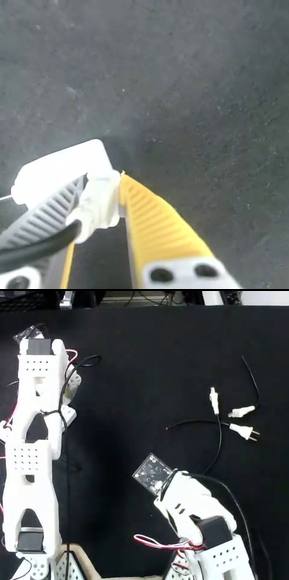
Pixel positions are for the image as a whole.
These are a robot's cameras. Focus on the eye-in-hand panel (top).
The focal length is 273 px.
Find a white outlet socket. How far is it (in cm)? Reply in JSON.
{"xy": [57, 171], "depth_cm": 13.7}
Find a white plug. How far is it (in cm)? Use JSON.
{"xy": [97, 208], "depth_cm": 10.7}
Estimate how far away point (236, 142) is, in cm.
14.8
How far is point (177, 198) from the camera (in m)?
0.162
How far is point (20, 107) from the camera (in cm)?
13.8
